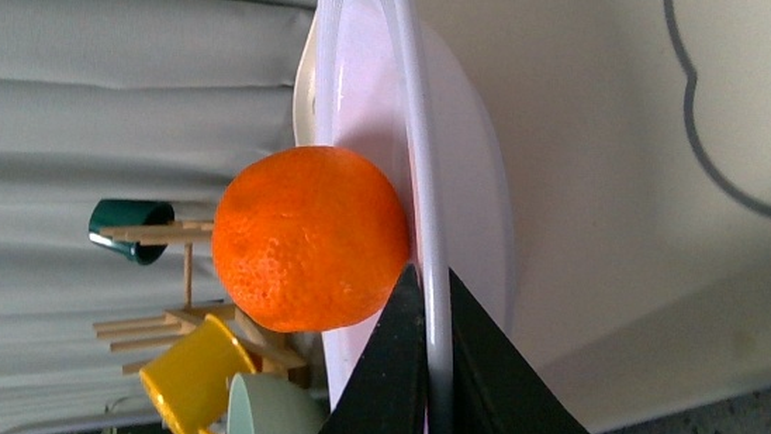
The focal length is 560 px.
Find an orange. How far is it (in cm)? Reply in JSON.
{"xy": [310, 238], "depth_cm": 14.5}
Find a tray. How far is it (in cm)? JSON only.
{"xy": [646, 162], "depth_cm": 11.7}
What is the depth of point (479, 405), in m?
0.068
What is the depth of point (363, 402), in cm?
6.7
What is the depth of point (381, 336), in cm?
7.9
